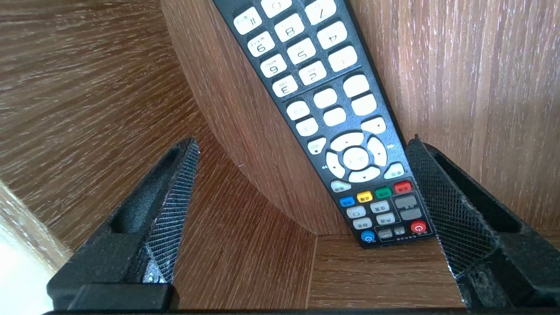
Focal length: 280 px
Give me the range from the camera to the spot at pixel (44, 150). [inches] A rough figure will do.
Maybe 4 in.

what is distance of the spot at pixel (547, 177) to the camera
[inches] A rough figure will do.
Roughly 6 in from the viewpoint.

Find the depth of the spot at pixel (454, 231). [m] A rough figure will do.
Close to 0.09 m.

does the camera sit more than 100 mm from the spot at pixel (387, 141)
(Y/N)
Y

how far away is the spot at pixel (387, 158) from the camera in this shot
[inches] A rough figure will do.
About 6 in.

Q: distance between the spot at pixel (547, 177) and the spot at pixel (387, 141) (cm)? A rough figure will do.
~9 cm

